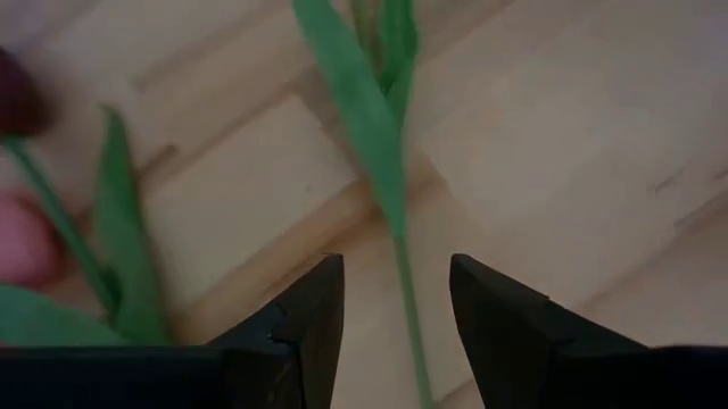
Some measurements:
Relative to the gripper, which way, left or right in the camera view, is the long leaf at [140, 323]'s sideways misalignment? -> Left
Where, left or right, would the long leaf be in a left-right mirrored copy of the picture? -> Right
